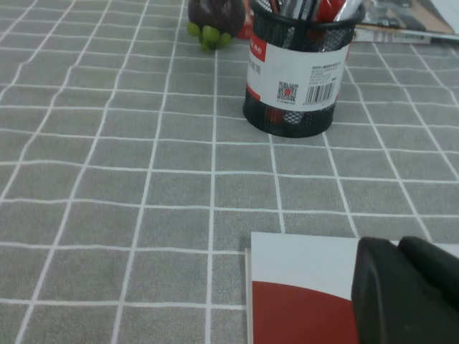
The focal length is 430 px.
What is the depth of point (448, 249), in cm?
28.4
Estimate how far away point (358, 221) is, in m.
0.301
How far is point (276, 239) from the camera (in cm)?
28.0
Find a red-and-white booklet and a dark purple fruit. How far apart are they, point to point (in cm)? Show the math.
Red-and-white booklet: at (301, 287), depth ≈ 25.2 cm
Dark purple fruit: at (216, 14), depth ≈ 47.2 cm
Offset in the image plane ≈ 24.6 cm
Depth offset = 47.2 - 25.2 = 22.0 cm
Straight-line distance = √(offset in the image plane² + depth offset²) = √(24.6² + 22.0²) = 33.0 cm
